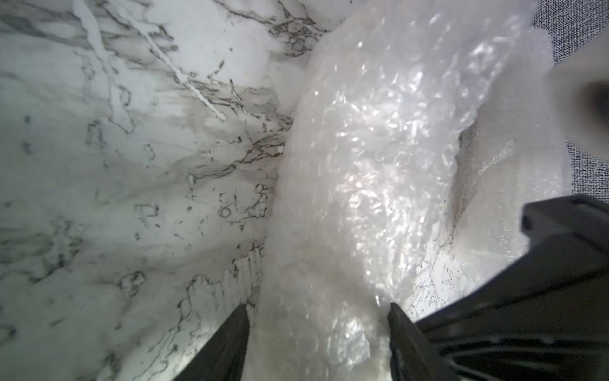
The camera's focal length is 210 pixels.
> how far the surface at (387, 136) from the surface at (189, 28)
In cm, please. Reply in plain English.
The Euclidean distance from the surface at (387, 136) to the surface at (189, 28) measures 9.7cm.
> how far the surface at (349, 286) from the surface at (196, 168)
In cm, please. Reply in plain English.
The Euclidean distance from the surface at (349, 286) to the surface at (196, 168) measures 8.3cm.
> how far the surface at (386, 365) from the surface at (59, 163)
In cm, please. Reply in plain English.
The Euclidean distance from the surface at (386, 365) to the surface at (59, 163) measures 14.3cm.
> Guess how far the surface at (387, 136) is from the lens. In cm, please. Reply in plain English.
Along the camera's viewing axis, the surface at (387, 136) is 7.9cm out.
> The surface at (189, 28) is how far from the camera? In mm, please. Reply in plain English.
Relative to the camera, the surface at (189, 28) sits at a depth of 95mm.
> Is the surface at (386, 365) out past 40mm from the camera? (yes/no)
yes
